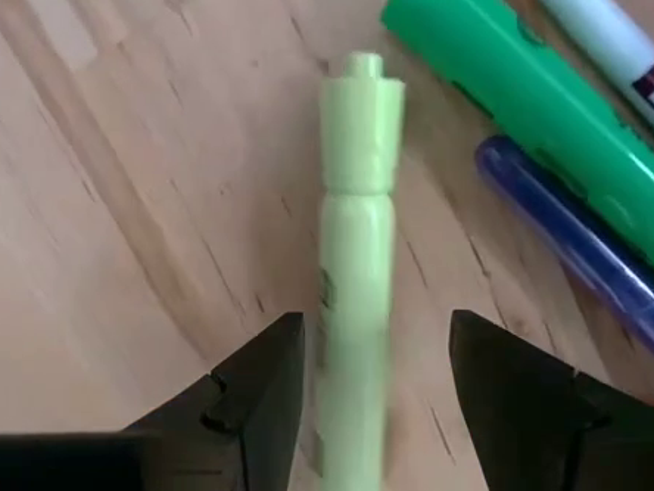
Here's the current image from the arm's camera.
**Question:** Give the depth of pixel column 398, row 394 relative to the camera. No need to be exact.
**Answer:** 13 cm

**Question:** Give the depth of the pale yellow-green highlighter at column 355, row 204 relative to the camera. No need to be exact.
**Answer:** 10 cm

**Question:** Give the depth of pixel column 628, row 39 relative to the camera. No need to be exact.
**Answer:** 9 cm

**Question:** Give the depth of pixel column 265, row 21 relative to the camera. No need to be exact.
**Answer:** 11 cm

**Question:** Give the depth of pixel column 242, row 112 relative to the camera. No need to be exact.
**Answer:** 11 cm

